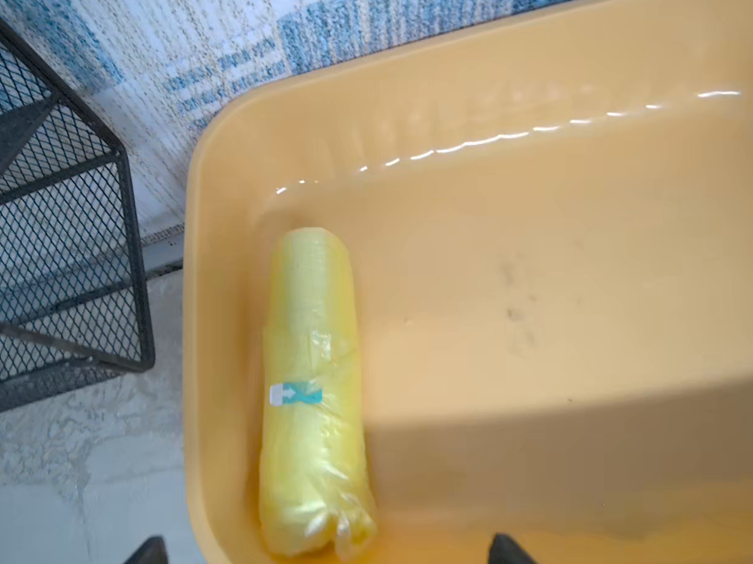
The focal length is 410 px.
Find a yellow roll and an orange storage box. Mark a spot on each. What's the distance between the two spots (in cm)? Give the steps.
Yellow roll: pixel (314, 476), depth ≈ 18.4 cm
Orange storage box: pixel (625, 188), depth ≈ 23.9 cm
Gap across the image ≈ 22.6 cm
Depth gap = 23.9 − 18.4 = 5.5 cm
Straight-line distance = √(gap across the image² + depth gap²) = √(22.6² + 5.5²) = 23.3 cm
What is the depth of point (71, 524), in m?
0.257
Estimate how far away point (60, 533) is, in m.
0.256
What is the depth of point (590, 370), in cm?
21.8
